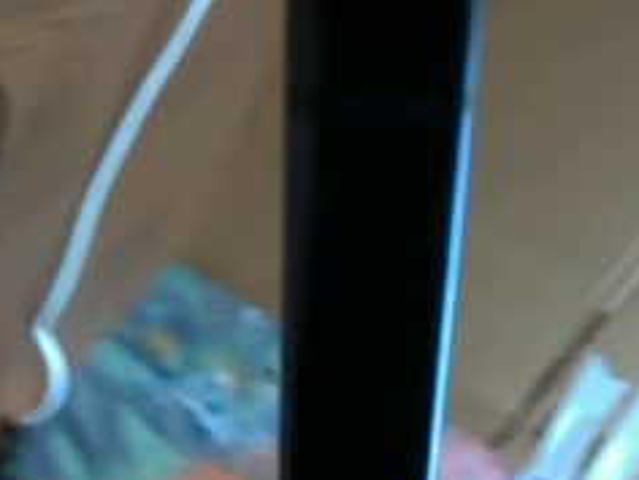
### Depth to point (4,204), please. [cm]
41.0

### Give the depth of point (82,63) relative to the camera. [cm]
40.8

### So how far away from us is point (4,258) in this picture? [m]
0.450

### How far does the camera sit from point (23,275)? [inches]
19.4

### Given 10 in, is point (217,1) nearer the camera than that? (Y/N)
N

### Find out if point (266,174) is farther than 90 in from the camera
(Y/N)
N

